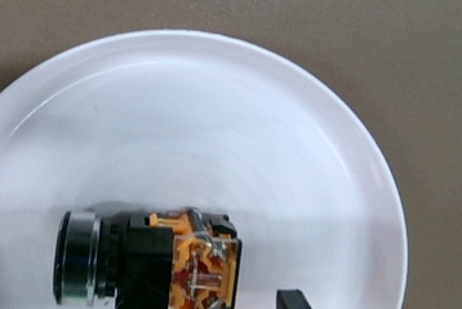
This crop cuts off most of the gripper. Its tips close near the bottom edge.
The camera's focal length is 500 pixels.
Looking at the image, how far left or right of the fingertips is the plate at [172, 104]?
right 15 mm
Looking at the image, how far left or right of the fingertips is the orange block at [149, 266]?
right 6 mm
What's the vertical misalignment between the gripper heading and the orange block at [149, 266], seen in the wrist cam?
up 5 mm
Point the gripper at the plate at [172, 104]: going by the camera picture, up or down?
up
